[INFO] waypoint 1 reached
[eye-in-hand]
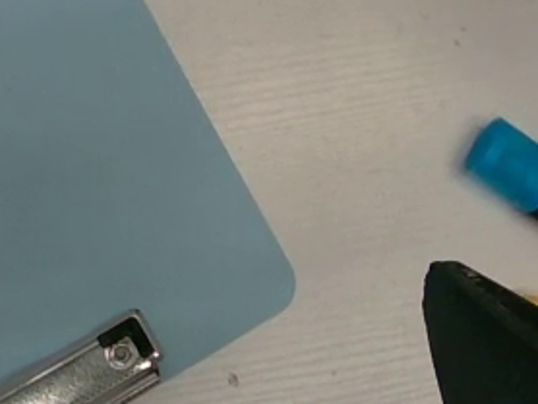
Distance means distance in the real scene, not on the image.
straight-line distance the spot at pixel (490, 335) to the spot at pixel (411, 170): 19.7 centimetres
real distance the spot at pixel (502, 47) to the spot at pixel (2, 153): 20.6 centimetres
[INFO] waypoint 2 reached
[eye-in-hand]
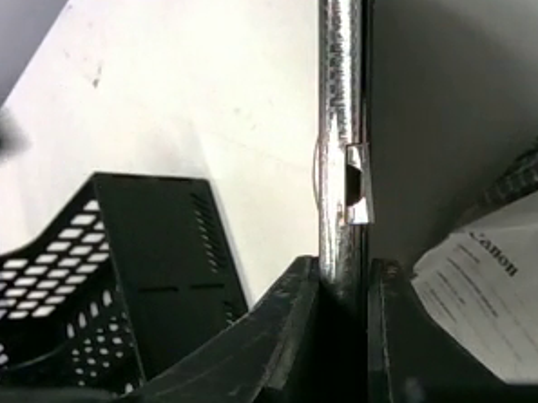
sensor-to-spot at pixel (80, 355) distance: 63.8 centimetres
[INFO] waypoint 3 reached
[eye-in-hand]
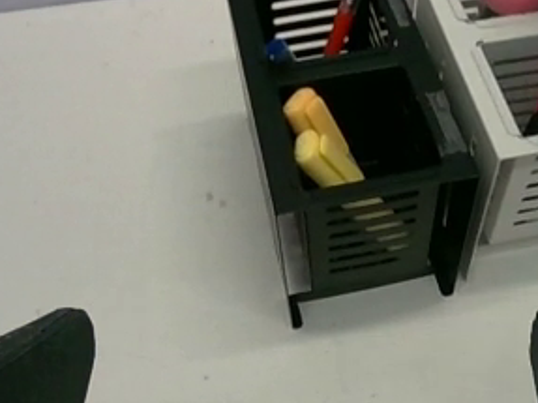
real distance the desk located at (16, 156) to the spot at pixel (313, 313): 26.4 centimetres
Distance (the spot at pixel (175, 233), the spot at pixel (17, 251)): 10.9 centimetres
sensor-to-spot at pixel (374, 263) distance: 44.2 centimetres
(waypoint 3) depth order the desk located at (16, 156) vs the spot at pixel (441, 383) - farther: The desk located at (16, 156)
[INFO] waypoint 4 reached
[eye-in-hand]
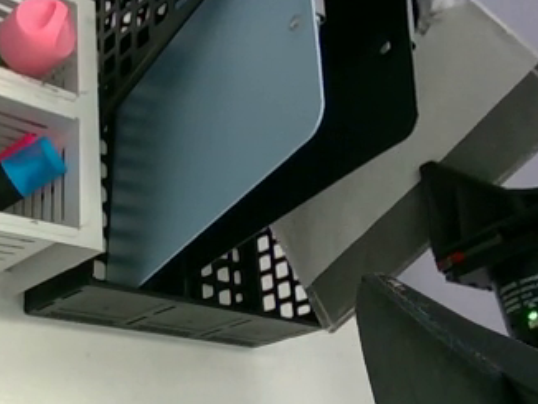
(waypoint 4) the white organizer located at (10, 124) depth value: 38.9 centimetres
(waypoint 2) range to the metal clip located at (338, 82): 12.3 centimetres
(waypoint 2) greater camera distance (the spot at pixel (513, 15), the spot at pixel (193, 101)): The spot at pixel (193, 101)
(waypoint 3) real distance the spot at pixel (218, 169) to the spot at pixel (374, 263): 15.8 centimetres
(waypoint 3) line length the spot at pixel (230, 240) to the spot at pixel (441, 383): 17.3 centimetres
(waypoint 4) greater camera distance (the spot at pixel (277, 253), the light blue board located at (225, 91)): The spot at pixel (277, 253)
